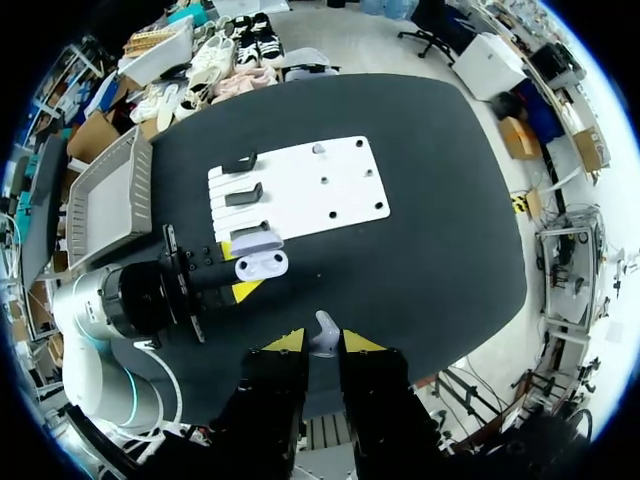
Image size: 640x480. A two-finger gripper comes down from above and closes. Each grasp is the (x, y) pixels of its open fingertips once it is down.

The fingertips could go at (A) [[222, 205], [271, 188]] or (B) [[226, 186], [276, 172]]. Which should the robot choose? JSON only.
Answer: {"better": "A", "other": "misses"}

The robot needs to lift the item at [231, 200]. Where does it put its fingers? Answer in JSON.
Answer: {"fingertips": [[244, 187], [249, 211]]}

